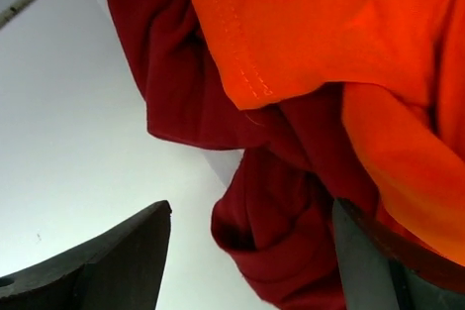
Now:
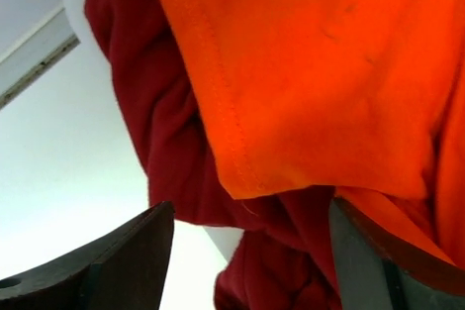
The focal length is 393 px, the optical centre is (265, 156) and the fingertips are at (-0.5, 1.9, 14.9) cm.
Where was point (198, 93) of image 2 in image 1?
[198, 7]
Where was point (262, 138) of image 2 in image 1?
[268, 46]
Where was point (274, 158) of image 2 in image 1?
[281, 65]
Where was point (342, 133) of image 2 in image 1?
[347, 36]
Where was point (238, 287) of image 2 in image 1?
[238, 209]
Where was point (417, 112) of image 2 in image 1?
[423, 10]
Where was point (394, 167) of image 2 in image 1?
[400, 65]
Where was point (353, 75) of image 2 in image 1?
out of view
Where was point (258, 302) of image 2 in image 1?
[259, 223]
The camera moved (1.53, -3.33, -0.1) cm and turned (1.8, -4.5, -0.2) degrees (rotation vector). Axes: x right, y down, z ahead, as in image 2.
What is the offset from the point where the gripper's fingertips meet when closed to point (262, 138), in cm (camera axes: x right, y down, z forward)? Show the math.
Match in image 1: (268, 46)
Lens distortion: small
Without the rotation = (268, 46) rotated by (-1.8, 4.5, 0.2) degrees = (299, 59)
Shift in y = 59 - 138 = -79 px
Pixels from centre = 59 - 156 = -97 px
Depth = (focal length × move down - pixels from centre × move ahead) / shift = (393 × (-3.33) - (-97) × (-0.1)) / (-79) = (-1308.69 - 9.7) / (-79) = -1318.39 / (-79) = 16.7 cm
Right of the camera = (x - centre x) × depth / focal length = (262 - 265) × 16.7 / 393 = -0.1 cm
Down from the camera = (y - centre y) × depth / focal length = (138 - 156) × 16.7 / 393 = -0.8 cm
From the fingertips = (right, down, depth) - fingertips = (-0.1, -0.8, 16.7) - (-0.5, 1.9, 14.9) = (0.4, -2.7, 1.8) cm
Would closing now pinch that exact spot? no
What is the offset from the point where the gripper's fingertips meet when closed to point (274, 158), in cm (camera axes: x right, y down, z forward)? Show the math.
Match in image 1: (281, 65)
Lens distortion: small
Without the rotation = (281, 65) rotated by (-1.8, 4.5, 0.2) degrees = (312, 78)
Shift in y = 78 - 158 = -80 px
Pixels from centre = 78 - 156 = -78 px
Depth = (focal length × move down - pixels from centre × move ahead) / shift = (393 × (-3.33) - (-78) × (-0.1)) / (-80) = (-1308.69 - 7.8) / (-80) = -1316.49 / (-80) = 16.5 cm
Right of the camera = (x - centre x) × depth / focal length = (274 - 265) × 16.5 / 393 = 0.4 cm
Down from the camera = (y - centre y) × depth / focal length = (158 - 156) × 16.5 / 393 = 0.1 cm
From the fingertips = (right, down, depth) - fingertips = (0.4, 0.1, 16.5) - (-0.5, 1.9, 14.9) = (0.9, -1.8, 1.6) cm
Would closing now pinch that exact spot? no
